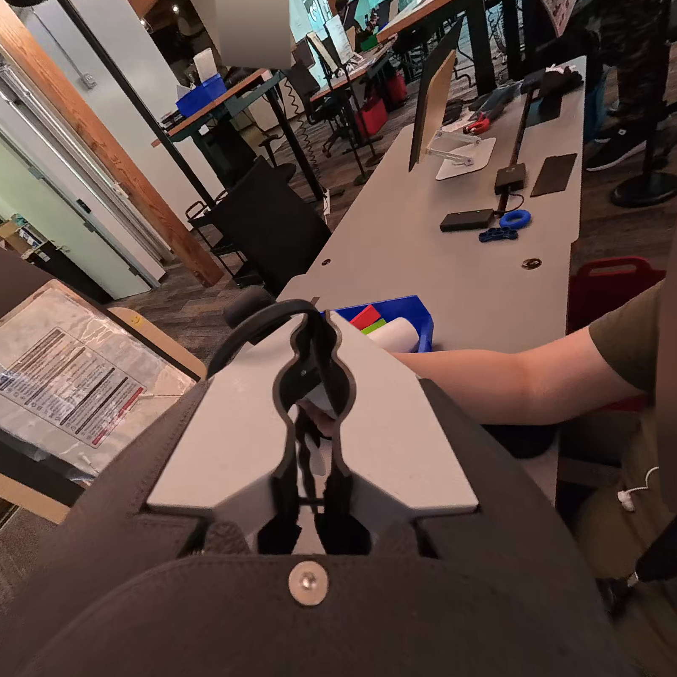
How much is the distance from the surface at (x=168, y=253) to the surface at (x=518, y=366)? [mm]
5286mm
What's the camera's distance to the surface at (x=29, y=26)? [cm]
369.4cm
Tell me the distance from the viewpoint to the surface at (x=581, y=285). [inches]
49.1in
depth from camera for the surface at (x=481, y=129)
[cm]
134.2cm
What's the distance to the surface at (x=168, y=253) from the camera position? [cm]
482.1cm
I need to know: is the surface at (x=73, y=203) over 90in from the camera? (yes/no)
Yes
